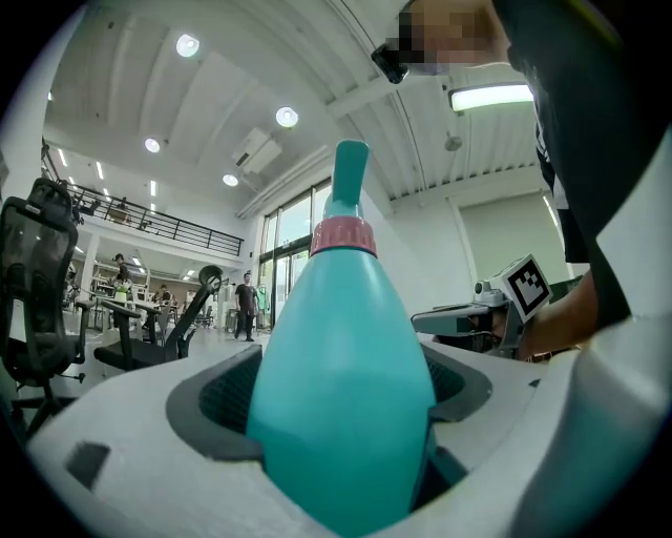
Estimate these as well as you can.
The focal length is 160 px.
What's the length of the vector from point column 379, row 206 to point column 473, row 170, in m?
1.61 meters

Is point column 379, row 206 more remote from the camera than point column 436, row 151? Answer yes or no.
Yes

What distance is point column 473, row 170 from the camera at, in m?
1.75 meters

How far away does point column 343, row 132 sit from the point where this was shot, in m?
1.29 meters

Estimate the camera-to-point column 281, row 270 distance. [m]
4.60 meters

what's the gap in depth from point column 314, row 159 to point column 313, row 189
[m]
0.68 meters

